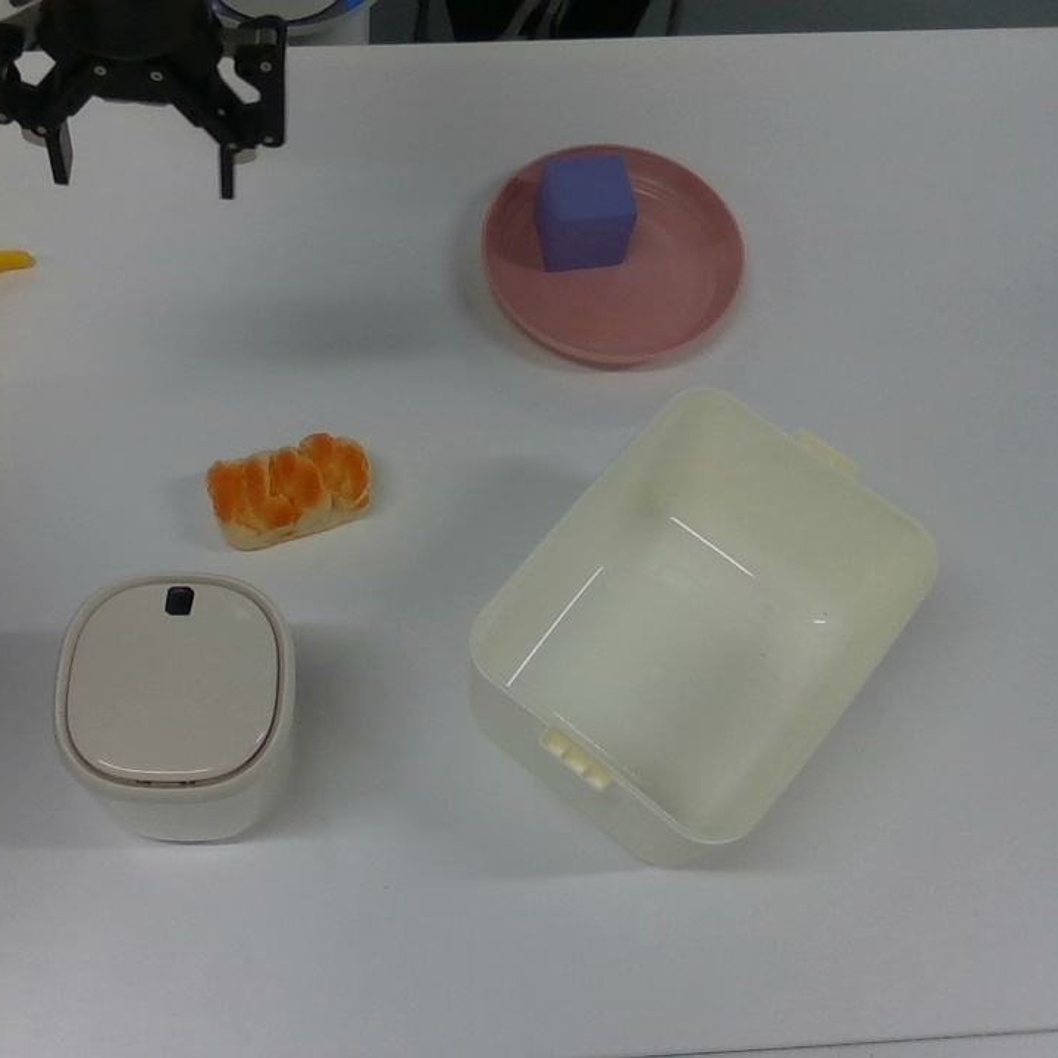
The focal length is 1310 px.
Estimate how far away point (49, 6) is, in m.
0.552
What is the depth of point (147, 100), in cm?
61.7
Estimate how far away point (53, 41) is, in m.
0.587
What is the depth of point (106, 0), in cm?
53.2
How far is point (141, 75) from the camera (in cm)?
60.2
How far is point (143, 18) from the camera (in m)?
0.541
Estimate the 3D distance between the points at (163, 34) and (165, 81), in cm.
4.2
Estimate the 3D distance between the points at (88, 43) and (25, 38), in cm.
5.8
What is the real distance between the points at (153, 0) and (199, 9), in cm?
3.1
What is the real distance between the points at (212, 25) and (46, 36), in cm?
7.4
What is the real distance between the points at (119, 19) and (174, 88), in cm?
6.1
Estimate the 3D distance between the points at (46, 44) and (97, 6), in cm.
6.3
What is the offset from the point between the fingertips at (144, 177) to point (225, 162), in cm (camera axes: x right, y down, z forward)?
4.6, 0.0, -2.8
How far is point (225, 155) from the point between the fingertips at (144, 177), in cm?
5.7
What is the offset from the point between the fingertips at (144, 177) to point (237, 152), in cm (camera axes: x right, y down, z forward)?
5.1, -0.5, -2.9
